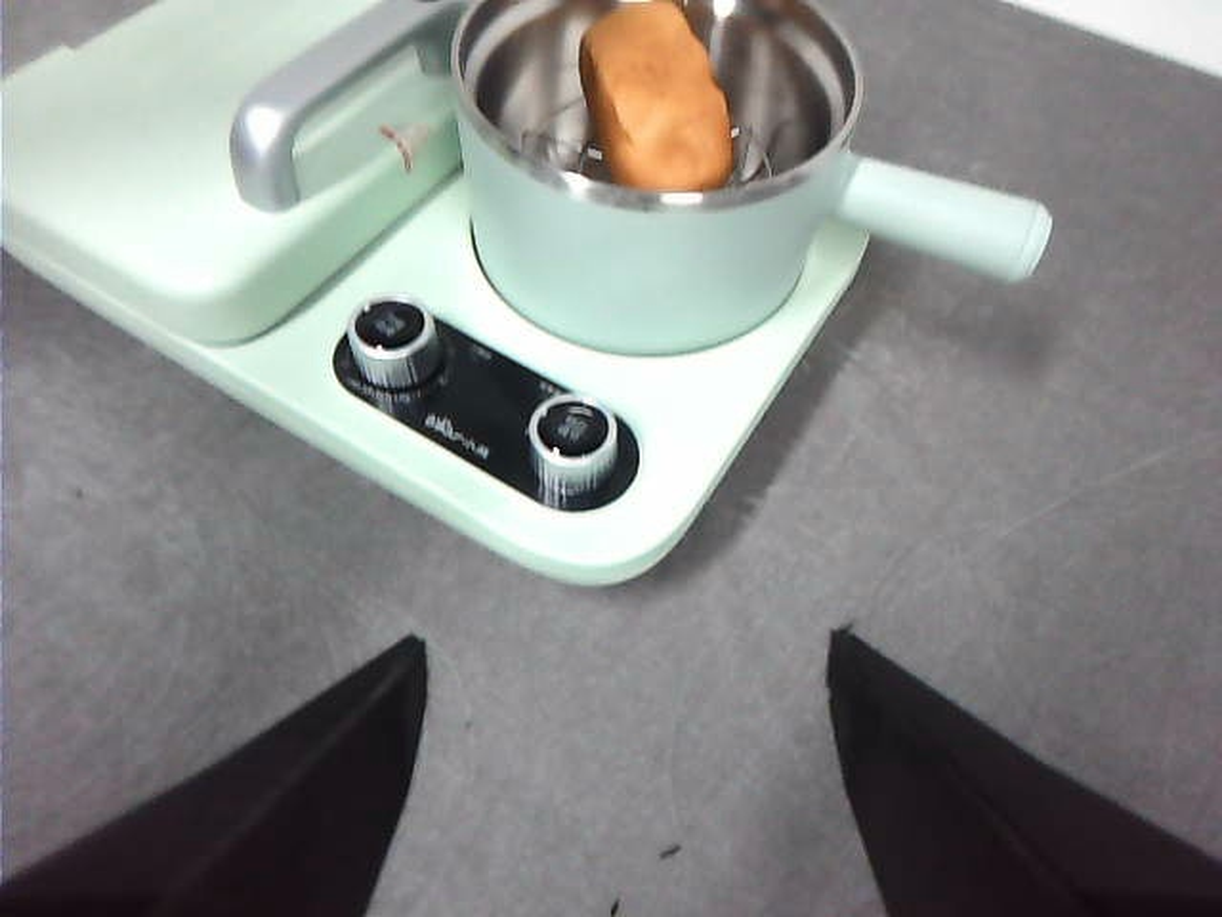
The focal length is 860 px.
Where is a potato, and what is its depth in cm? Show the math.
Pixel: (655, 94)
Opposite edges: (589, 113), (718, 85)
Size in the image = sqrt((718 - 589)^2 + (113 - 85)^2) = 132 px
Actual size ≈ 5.3 cm
Depth = focal length * actual size / size in the image = 860 * 5.3 / 132 = 34.5 cm
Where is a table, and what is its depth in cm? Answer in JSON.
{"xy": [991, 476], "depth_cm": 40.5}
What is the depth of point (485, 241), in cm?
35.3
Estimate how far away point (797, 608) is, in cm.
36.5
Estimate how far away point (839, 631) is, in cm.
35.4
